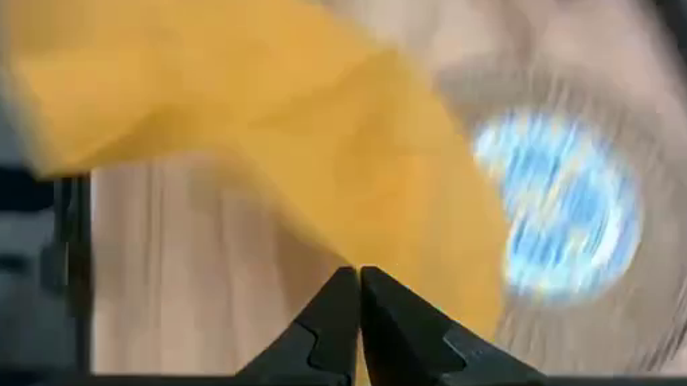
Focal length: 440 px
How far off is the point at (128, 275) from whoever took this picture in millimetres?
426
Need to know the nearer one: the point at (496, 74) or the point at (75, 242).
point at (75, 242)
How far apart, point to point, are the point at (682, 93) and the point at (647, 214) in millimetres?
168
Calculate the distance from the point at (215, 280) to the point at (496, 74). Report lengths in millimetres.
395
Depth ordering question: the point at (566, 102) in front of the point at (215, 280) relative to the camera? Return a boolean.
false
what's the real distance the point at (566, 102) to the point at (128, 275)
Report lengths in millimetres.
518
